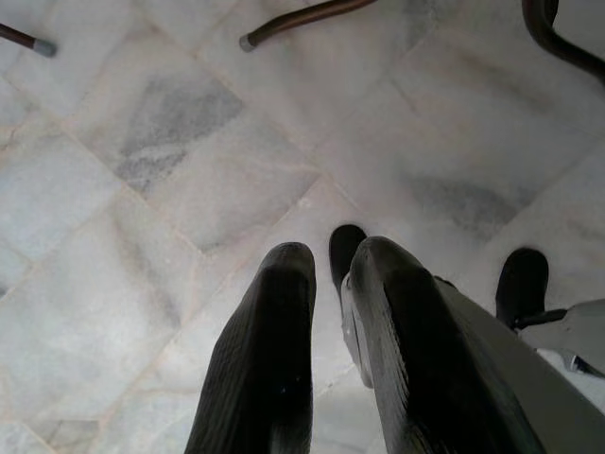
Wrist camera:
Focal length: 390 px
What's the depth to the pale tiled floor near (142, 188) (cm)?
About 68.5 cm
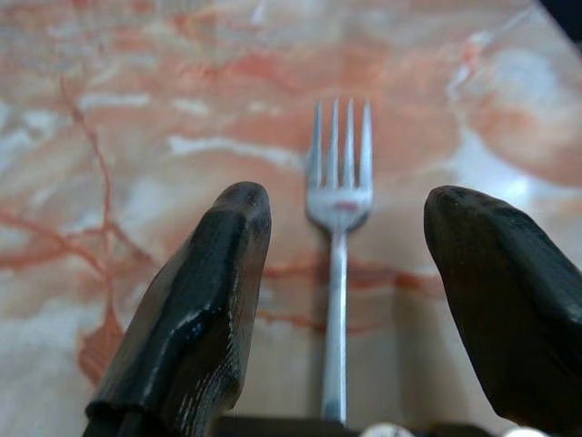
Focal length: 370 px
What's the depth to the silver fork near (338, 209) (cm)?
About 12.5 cm
